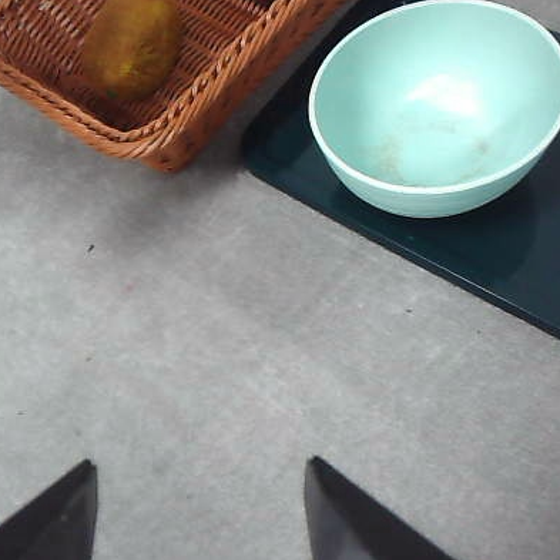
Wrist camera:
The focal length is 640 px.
- In the image from the wrist camera, what shift lines the gripper up on the golden oval fruit? Report lengths in centimeters.
- 4.0 centimeters to the left, 9.3 centimeters up
